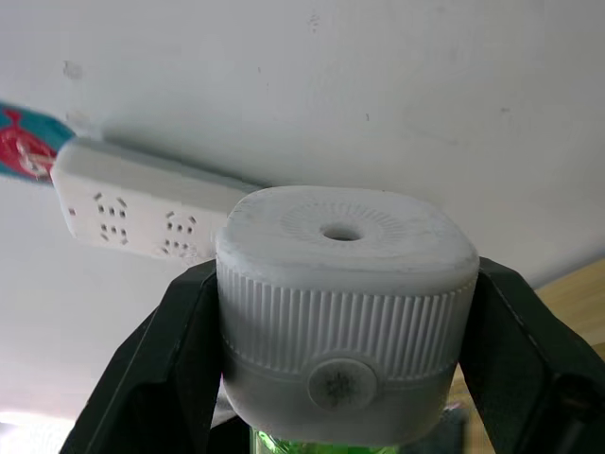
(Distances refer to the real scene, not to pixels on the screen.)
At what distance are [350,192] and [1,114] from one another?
210mm

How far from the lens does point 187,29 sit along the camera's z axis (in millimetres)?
166

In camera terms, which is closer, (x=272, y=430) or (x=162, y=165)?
(x=272, y=430)

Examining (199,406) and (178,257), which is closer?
(199,406)

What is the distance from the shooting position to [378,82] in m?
0.18

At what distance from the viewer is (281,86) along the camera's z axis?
188 millimetres

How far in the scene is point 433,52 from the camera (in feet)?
0.55

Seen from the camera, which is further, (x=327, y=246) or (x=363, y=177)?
(x=363, y=177)

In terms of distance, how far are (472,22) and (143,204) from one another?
7.56 inches

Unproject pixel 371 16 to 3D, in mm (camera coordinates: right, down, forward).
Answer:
(29, -89, 158)

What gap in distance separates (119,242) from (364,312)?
22.5cm

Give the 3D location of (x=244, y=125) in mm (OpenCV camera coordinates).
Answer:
(-34, -56, 210)

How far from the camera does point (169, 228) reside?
0.24 meters

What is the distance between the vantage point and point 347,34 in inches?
6.49

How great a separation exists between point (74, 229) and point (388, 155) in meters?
0.20

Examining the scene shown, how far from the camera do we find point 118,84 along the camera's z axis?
190 millimetres

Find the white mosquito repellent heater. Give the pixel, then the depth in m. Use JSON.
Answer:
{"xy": [346, 285], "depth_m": 0.065}

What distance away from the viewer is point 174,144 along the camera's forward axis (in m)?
0.23
